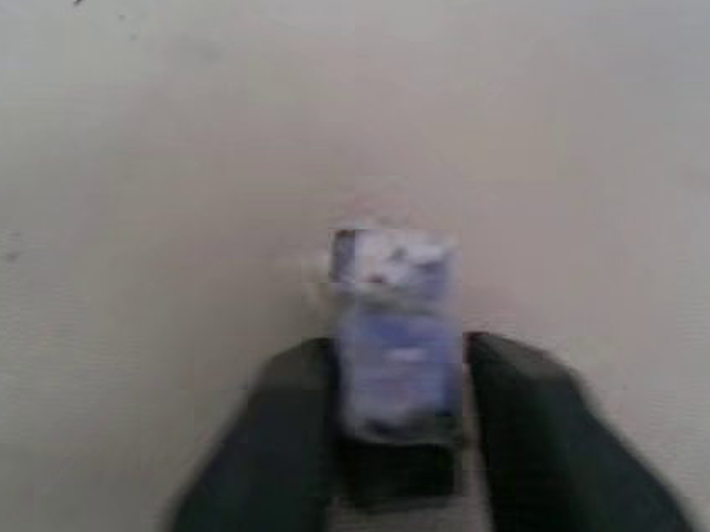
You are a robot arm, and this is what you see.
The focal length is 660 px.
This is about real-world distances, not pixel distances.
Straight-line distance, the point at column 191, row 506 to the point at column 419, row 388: 3cm.
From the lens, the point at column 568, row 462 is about 7cm away.
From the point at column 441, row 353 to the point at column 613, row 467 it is 3cm.
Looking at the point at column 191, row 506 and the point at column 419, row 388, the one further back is the point at column 419, row 388.
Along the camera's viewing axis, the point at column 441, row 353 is 9cm out.
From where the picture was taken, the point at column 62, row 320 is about 11cm away.
